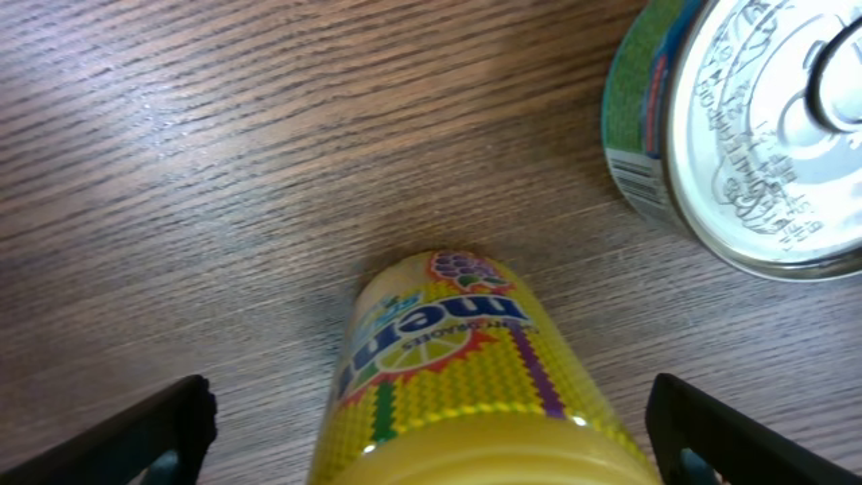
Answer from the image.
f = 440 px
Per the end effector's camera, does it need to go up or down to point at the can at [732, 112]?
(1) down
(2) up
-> 2
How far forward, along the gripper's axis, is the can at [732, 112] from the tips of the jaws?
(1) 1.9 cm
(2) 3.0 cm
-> 1
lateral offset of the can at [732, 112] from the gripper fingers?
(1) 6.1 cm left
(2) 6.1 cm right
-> 2
